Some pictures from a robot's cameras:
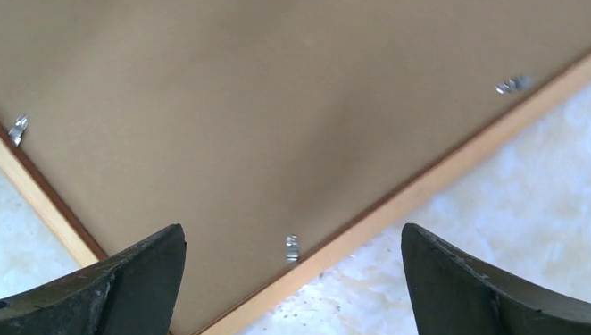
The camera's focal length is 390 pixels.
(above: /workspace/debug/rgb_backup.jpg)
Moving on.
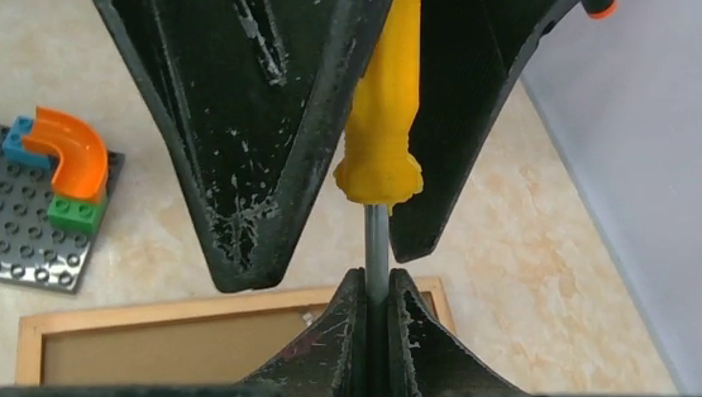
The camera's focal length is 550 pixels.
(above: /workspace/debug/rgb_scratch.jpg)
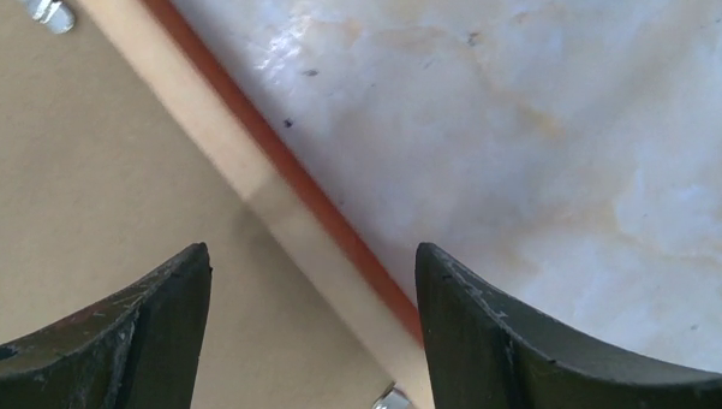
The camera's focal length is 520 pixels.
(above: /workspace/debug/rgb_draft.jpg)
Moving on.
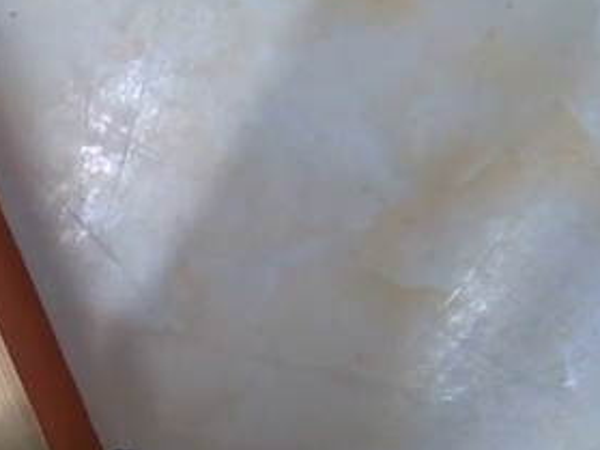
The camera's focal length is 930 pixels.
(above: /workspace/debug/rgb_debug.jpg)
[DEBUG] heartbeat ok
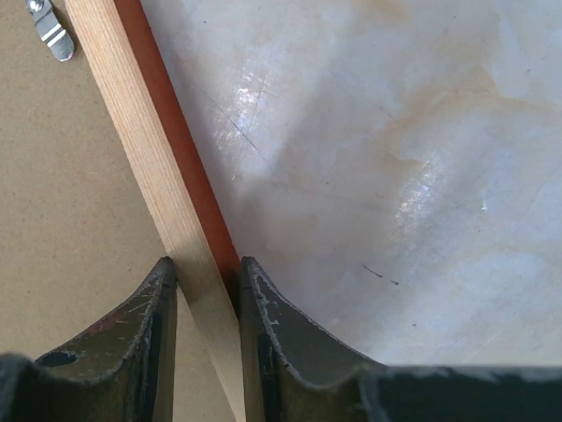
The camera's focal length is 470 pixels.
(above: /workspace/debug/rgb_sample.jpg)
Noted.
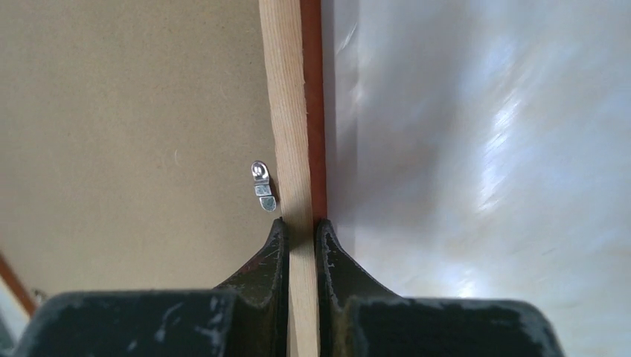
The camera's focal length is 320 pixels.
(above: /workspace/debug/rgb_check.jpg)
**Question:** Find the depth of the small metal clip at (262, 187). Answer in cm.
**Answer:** 15.6 centimetres

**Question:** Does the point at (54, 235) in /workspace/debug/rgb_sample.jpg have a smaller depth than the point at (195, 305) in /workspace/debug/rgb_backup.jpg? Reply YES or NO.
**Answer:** YES

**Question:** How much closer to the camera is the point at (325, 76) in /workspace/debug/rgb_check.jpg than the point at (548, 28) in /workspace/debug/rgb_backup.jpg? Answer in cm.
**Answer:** 13.8 centimetres

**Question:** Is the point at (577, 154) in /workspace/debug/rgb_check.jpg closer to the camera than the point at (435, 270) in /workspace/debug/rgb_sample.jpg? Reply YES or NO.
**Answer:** YES

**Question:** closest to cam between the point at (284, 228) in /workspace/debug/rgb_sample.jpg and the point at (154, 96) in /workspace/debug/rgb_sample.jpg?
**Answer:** the point at (154, 96) in /workspace/debug/rgb_sample.jpg

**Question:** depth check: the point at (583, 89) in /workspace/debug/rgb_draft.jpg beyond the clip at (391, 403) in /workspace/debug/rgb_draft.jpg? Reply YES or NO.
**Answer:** NO

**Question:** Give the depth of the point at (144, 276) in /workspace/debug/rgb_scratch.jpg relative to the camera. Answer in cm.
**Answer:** 44.9 centimetres

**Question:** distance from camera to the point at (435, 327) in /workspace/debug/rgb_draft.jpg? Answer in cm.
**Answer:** 12.4 centimetres

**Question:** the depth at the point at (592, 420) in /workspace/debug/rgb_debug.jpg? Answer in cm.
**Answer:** 14.4 centimetres

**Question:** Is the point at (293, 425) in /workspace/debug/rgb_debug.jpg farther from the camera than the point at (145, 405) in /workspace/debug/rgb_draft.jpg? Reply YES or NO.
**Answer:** YES

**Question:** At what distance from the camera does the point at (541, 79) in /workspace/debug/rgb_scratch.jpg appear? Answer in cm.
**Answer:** 71.8 centimetres

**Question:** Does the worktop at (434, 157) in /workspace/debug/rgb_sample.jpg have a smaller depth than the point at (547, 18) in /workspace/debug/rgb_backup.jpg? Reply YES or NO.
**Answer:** YES

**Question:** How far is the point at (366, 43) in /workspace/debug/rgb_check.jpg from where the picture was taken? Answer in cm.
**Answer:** 11.2 centimetres

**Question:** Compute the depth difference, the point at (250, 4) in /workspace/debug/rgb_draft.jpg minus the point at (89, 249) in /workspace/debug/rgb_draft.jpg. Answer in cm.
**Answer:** -2.7 centimetres

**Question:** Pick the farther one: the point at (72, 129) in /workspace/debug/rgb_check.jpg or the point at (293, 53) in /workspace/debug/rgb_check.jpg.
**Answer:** the point at (72, 129) in /workspace/debug/rgb_check.jpg

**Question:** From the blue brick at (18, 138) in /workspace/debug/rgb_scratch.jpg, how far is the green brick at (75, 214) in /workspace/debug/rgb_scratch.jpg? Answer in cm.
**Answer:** 7.8 centimetres

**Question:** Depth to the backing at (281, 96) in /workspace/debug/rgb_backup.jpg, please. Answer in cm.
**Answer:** 27.3 centimetres

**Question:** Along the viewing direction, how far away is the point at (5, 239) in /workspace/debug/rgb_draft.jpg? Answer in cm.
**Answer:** 17.4 centimetres

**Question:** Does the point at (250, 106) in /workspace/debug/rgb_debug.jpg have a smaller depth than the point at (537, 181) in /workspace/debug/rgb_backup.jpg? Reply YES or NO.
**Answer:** YES

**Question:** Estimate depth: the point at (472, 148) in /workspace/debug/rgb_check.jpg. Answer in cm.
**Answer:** 11.7 centimetres

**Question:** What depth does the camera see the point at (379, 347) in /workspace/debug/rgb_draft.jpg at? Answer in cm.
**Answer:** 16.3 centimetres

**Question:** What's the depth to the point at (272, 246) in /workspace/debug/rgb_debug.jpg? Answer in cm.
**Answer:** 14.0 centimetres

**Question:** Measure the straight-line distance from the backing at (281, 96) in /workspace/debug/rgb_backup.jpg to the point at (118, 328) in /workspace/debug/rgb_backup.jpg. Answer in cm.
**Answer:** 20.3 centimetres

